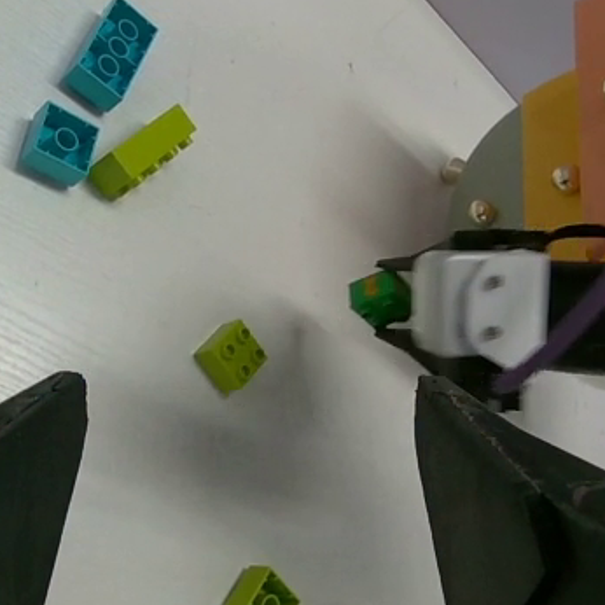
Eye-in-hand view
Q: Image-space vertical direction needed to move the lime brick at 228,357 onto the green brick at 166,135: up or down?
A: Up.
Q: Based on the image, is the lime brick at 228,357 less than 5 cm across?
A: Yep.
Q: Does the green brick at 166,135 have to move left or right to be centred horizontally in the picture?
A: Right.
